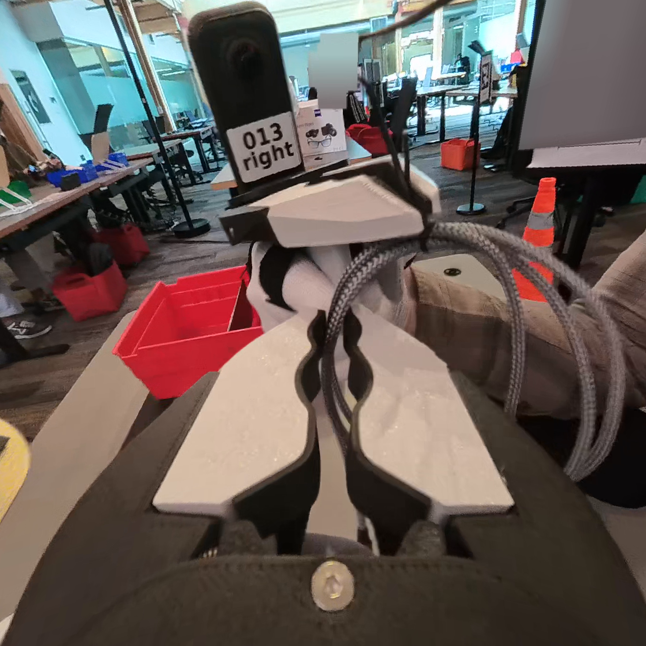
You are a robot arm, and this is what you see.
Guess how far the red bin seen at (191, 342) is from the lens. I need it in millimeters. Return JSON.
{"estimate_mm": 461}
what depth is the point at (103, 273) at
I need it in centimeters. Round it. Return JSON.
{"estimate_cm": 244}
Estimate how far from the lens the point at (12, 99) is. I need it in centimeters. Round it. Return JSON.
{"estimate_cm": 354}
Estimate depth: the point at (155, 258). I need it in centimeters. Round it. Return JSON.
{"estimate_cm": 335}
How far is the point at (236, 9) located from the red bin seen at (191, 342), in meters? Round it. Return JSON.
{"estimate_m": 0.36}
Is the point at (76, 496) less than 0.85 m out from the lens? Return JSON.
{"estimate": true}
